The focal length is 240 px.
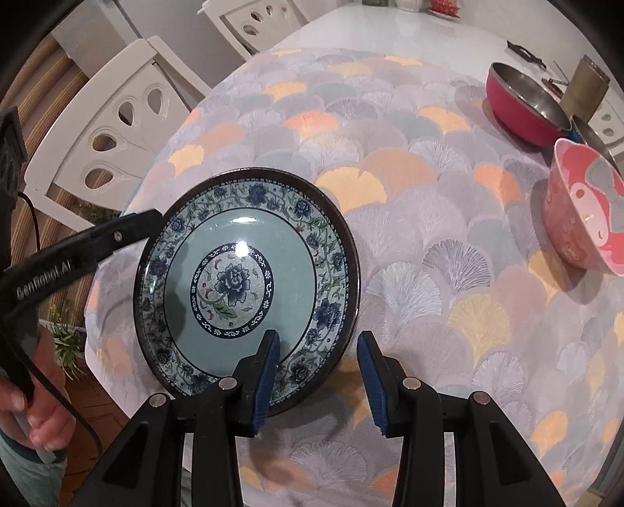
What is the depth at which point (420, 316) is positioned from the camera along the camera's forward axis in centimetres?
14.7

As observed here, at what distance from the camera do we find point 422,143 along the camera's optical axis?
18.0cm

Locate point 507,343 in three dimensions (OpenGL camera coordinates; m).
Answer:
(0.143, -0.049, -0.130)

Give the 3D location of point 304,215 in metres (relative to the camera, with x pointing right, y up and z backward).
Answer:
(-0.006, 0.040, -0.154)

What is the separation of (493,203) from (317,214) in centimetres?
15.3

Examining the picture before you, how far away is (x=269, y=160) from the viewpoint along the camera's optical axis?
198 millimetres

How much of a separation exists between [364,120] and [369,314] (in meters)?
0.182

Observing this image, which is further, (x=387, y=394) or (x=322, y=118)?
(x=322, y=118)

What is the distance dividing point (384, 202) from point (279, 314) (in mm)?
112

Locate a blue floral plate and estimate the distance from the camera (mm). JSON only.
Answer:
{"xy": [233, 281], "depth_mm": 158}

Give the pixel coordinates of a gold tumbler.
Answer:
(588, 90)

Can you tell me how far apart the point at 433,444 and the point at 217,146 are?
11.18 inches

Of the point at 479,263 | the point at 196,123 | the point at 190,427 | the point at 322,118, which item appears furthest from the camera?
the point at 196,123

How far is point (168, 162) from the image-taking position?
226mm

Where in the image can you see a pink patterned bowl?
[585,218]

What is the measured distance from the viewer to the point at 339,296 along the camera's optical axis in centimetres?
13.4

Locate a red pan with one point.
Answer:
[523, 109]

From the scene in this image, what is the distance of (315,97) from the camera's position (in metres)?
0.216

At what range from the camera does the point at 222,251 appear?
6.50 inches

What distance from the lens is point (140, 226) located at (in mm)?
121

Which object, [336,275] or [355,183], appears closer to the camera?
[336,275]
